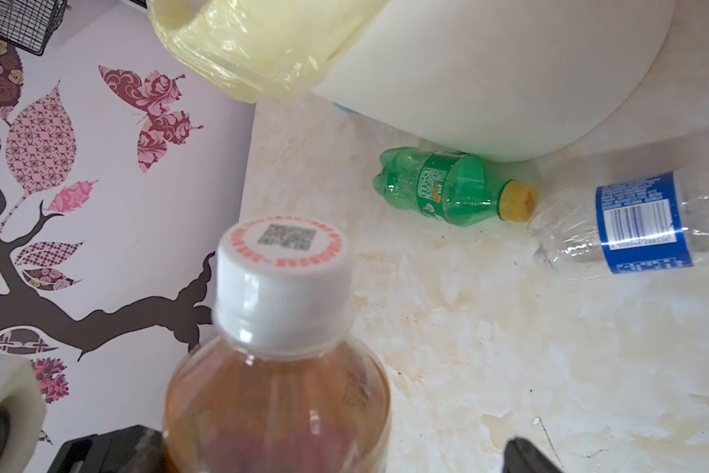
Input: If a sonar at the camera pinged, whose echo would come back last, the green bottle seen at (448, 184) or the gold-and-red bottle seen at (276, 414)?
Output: The green bottle.
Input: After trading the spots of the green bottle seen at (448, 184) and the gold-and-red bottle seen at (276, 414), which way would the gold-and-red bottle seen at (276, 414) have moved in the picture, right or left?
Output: Right.
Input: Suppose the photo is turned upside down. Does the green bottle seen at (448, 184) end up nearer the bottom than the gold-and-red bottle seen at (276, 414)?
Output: Yes.
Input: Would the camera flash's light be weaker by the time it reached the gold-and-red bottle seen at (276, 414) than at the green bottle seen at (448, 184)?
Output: No.
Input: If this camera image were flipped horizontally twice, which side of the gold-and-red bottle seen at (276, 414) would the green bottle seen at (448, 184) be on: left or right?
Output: Right.
